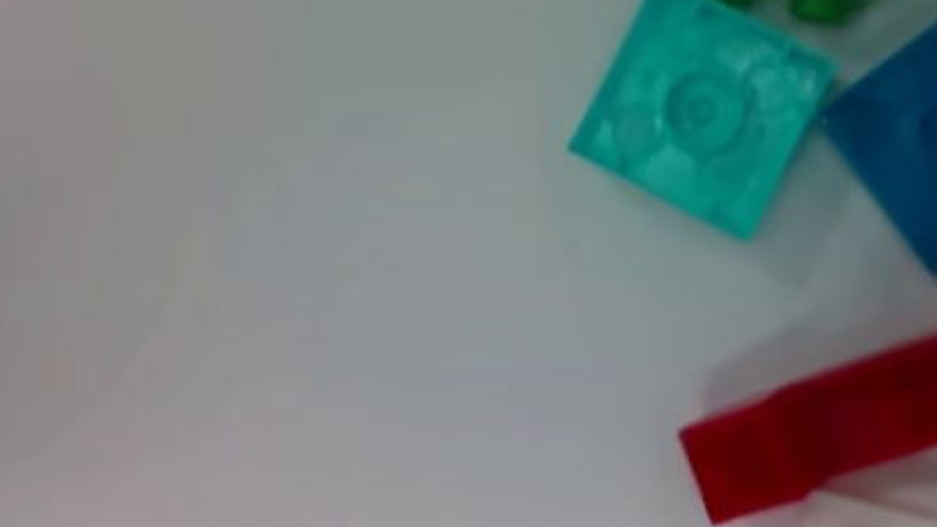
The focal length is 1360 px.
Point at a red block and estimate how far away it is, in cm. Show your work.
Position in the image: (906, 399)
Edge pixels: (827, 372), (863, 467)
Apparent span = sqrt((863 - 827)^2 + (467 - 372)^2) = 102 px
Physical span: about 1.5 cm
Distance = focal length * physical span / apparent span = 1360 * 1.5 / 102 = 20.0 cm
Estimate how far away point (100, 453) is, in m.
0.224
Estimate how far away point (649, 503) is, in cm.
21.7
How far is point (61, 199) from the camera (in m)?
0.228
